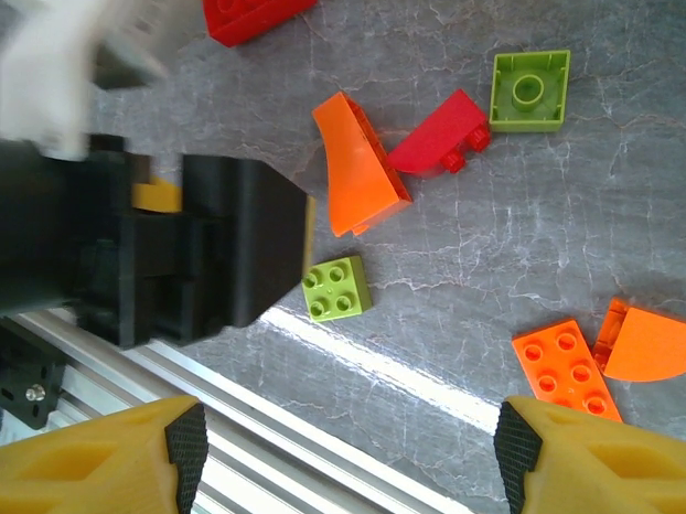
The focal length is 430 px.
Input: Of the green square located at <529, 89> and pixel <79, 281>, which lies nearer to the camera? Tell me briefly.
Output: It's pixel <79, 281>.
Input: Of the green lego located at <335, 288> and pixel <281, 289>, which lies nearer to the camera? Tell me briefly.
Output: It's pixel <281, 289>.
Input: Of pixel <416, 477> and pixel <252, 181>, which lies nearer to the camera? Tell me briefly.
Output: It's pixel <252, 181>.
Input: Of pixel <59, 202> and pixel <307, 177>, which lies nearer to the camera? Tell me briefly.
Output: It's pixel <59, 202>.
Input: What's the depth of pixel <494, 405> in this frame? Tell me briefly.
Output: Maybe 9.0 inches.
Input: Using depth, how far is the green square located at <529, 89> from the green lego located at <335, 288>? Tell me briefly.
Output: I'd say 5.4 inches.
